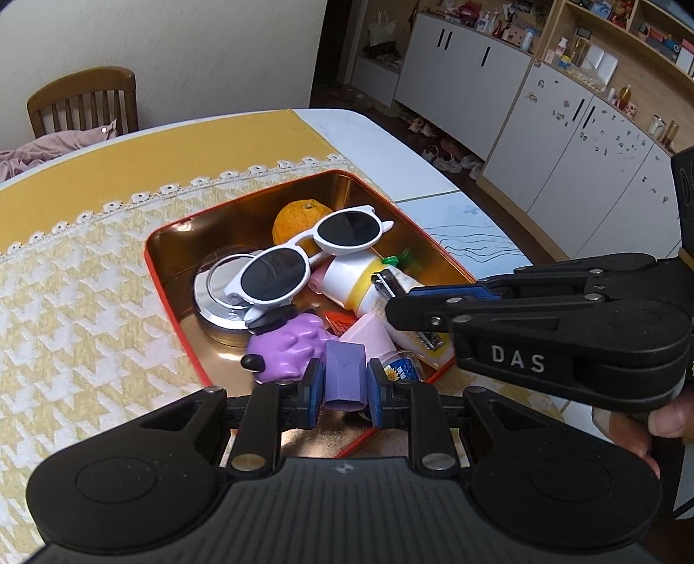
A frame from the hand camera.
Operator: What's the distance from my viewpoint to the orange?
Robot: It's roughly 23.0 cm from the lens.
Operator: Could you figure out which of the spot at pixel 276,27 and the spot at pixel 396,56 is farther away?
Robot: The spot at pixel 396,56 is the farther one.
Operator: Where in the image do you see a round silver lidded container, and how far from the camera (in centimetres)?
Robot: 220,299, 20.6 cm
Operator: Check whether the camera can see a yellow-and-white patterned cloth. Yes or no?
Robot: Yes.
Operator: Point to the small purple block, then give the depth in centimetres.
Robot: 345,369, 14.5 cm
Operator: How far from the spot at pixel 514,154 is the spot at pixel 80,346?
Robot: Close to 210.4 cm.
